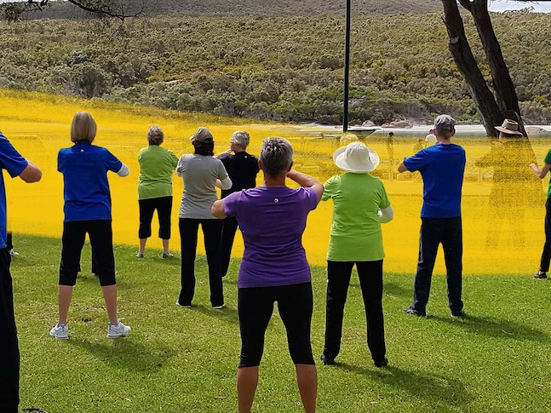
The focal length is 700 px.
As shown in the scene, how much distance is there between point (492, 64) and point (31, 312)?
11.1 meters

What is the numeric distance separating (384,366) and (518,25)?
59046mm

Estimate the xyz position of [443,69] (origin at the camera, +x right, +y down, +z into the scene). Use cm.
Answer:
(1059, -867, 4491)

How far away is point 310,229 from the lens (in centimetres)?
1122

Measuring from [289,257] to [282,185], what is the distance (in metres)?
0.44

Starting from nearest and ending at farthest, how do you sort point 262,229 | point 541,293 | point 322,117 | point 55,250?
point 262,229, point 541,293, point 55,250, point 322,117

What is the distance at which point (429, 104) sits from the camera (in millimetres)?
36919

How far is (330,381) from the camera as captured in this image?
5.36 meters

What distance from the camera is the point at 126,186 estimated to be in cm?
1292

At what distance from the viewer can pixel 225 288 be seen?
8568 mm

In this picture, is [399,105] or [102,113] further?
[399,105]

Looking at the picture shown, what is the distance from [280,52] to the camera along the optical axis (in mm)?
51839

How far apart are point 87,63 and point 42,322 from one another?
113ft

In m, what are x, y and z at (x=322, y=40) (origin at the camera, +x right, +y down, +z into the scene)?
(3.72, -13.23, 56.20)

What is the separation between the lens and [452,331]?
6785 millimetres

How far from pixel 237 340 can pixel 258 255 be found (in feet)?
7.65

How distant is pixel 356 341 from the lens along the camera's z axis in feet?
21.1

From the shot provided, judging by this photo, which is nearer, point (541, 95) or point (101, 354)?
point (101, 354)

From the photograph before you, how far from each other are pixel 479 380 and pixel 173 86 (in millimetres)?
30227

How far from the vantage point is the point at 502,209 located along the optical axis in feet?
37.1

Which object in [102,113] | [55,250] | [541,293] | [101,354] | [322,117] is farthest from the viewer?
[322,117]

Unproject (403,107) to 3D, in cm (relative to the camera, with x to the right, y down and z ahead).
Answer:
(654, -506, 3633)

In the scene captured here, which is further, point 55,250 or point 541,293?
point 55,250
